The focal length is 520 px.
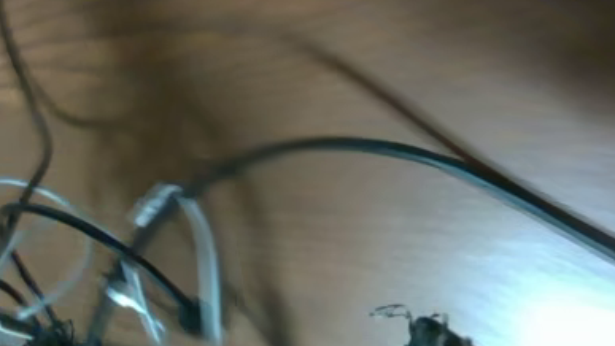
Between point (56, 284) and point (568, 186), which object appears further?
point (56, 284)

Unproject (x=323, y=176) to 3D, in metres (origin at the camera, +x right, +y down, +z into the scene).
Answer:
(0.005, 0.002, 0.198)

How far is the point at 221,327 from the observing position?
241mm

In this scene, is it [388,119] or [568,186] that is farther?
[388,119]

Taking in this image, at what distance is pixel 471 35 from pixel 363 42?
35 millimetres

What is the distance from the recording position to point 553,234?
0.524ft

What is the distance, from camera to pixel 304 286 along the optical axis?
0.211 metres

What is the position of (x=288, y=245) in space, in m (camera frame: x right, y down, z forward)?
(-0.008, 0.030, 0.212)

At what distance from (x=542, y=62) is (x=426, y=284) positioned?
0.079m

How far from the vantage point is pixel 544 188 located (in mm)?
159

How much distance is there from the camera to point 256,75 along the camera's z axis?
0.206 meters

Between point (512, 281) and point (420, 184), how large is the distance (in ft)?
0.132

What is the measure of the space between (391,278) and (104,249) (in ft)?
0.573

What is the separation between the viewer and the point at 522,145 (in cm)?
16.1

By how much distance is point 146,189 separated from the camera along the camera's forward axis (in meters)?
0.255

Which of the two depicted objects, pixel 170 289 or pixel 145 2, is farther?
pixel 170 289

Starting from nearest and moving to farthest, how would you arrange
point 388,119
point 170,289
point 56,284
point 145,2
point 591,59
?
point 591,59, point 388,119, point 145,2, point 170,289, point 56,284

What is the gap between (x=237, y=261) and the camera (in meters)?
0.229

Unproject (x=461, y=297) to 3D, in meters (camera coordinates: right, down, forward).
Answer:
(0.050, 0.041, 0.177)

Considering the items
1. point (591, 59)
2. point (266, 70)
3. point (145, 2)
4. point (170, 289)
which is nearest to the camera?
point (591, 59)

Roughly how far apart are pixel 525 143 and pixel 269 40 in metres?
0.097

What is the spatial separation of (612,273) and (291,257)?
10.7 centimetres

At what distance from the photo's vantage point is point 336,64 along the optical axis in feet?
0.615
